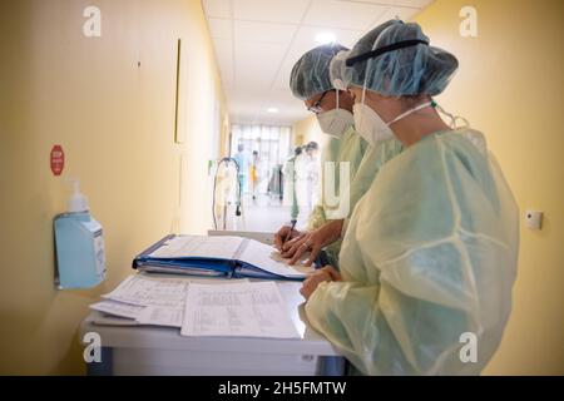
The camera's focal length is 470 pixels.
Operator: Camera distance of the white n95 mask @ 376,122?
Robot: 1150 mm
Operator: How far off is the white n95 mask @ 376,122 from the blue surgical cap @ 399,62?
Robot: 159 mm
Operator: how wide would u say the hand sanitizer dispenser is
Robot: 96 mm
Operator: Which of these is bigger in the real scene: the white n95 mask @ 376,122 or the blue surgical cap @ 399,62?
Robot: The blue surgical cap
